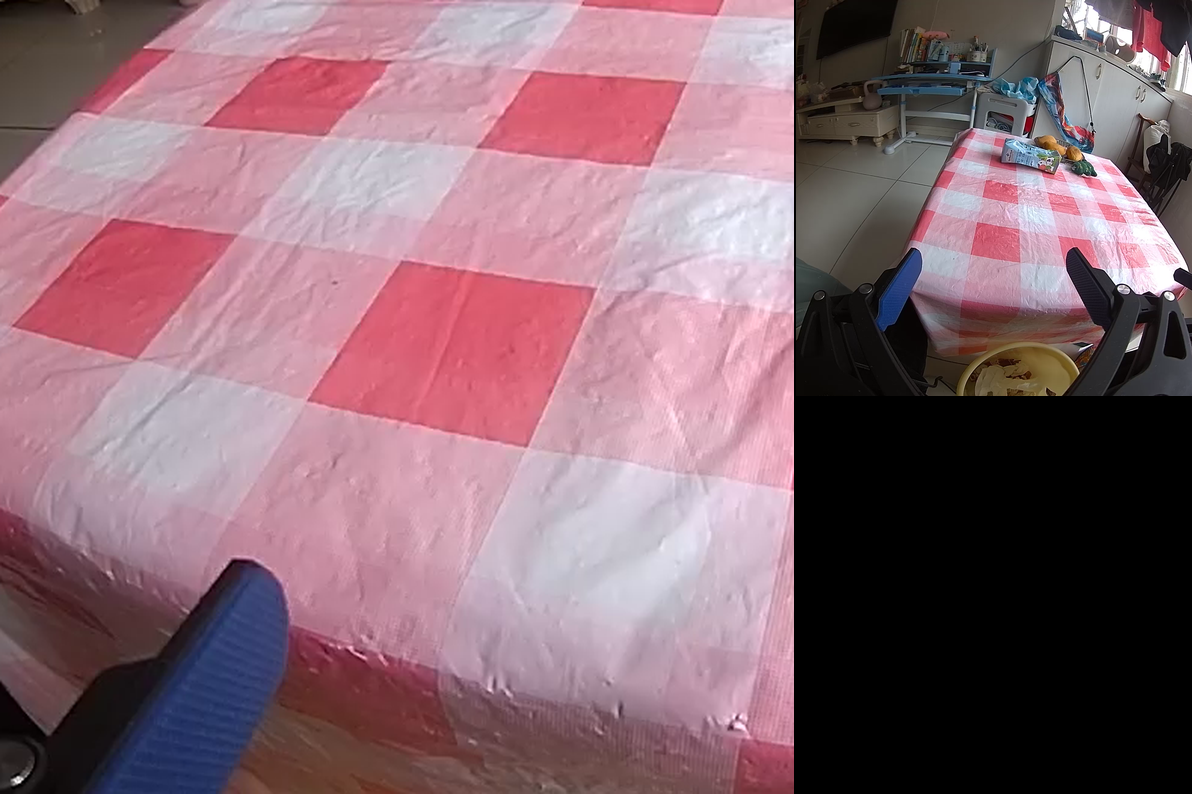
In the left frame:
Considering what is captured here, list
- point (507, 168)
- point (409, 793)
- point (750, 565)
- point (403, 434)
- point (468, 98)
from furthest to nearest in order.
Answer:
point (468, 98) > point (507, 168) > point (409, 793) > point (403, 434) > point (750, 565)

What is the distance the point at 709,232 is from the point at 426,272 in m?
0.077

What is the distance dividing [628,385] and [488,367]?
0.034 m

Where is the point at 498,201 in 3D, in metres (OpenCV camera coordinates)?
(0.029, -0.056, 0.264)

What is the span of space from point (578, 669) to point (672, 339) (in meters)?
0.087

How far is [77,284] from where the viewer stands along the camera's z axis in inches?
11.12

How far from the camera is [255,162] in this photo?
1.009ft

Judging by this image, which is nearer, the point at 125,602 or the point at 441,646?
the point at 441,646

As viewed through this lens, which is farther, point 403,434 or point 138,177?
point 138,177

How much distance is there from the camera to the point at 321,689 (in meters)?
0.192

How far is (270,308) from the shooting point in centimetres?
25.2

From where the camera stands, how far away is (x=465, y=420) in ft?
0.688

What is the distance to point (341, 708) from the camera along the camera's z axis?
0.648 ft

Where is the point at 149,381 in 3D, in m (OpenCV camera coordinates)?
(-0.066, -0.003, 0.242)

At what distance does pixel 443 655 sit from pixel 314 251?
13.4 cm

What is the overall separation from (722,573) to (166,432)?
136mm

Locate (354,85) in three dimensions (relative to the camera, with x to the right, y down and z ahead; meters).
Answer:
(-0.019, -0.114, 0.332)

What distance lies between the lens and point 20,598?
0.264 metres

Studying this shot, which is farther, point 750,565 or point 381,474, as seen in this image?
point 381,474

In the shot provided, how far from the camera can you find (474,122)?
0.975 ft

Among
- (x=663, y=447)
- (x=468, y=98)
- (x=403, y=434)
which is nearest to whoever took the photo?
(x=663, y=447)

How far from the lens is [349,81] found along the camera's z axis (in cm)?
33.5
